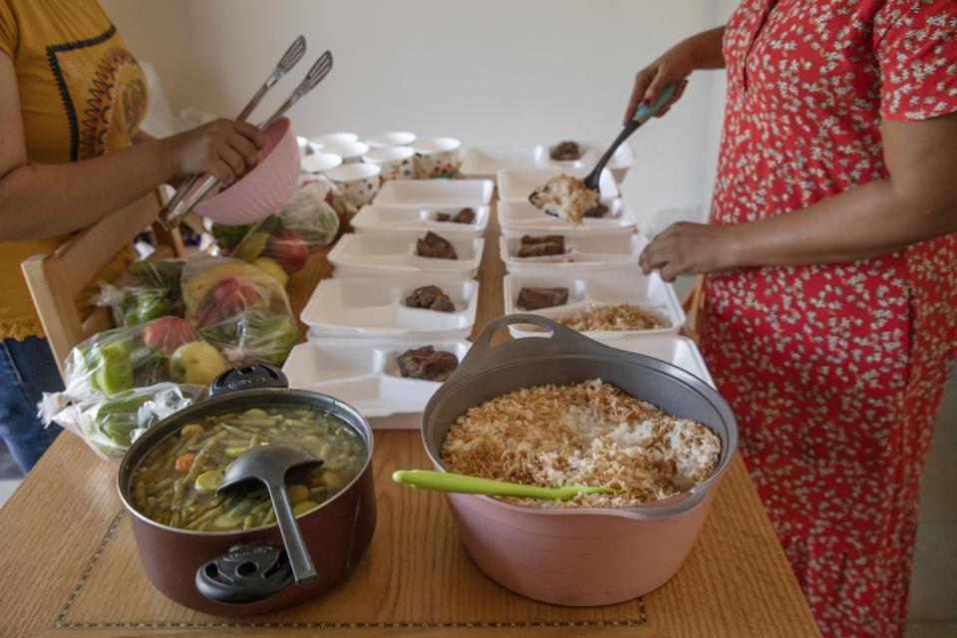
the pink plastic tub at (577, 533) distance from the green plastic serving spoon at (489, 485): 0.092 meters
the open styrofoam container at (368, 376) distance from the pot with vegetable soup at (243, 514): 0.427 meters
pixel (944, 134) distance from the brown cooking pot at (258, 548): 0.877 meters
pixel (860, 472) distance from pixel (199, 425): 0.994 meters
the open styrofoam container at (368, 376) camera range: 1.217 meters
